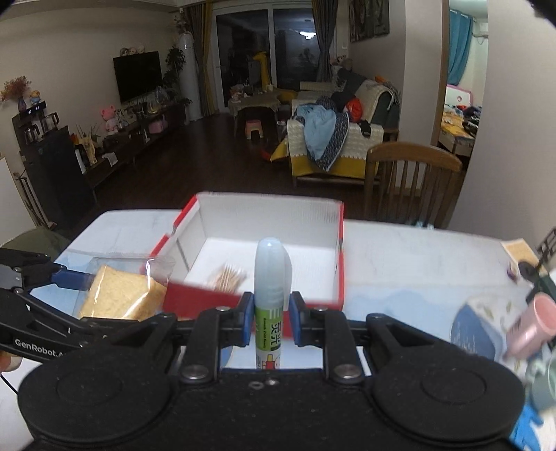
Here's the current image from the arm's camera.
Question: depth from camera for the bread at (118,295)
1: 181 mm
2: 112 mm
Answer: 1: 181 mm

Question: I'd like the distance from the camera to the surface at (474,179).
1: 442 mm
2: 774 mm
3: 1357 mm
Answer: 2: 774 mm

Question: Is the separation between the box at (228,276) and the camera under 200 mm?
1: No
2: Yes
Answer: 1: No

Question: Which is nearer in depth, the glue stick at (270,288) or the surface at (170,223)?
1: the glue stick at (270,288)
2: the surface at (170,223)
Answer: 1: the glue stick at (270,288)

